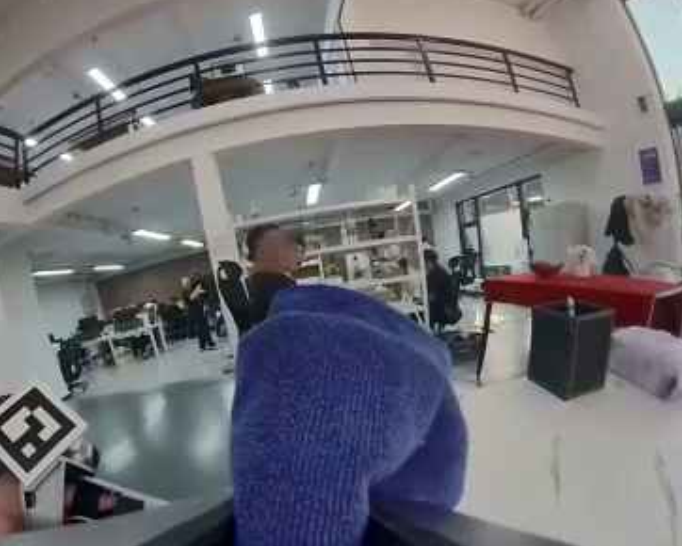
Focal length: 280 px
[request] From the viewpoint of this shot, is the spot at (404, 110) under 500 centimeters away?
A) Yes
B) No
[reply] A)
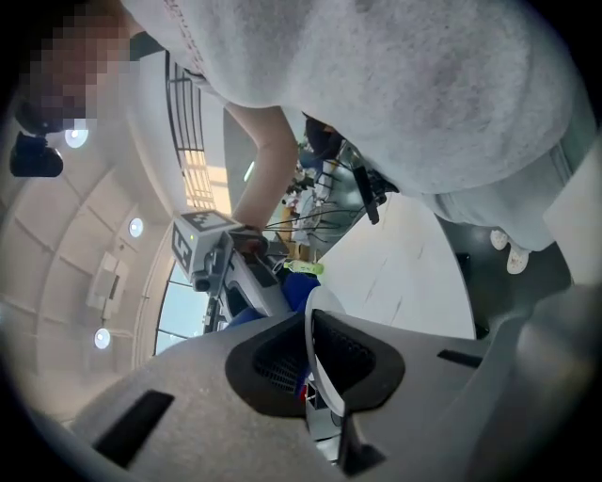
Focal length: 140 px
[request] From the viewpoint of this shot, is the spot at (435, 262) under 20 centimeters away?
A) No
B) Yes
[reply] A)
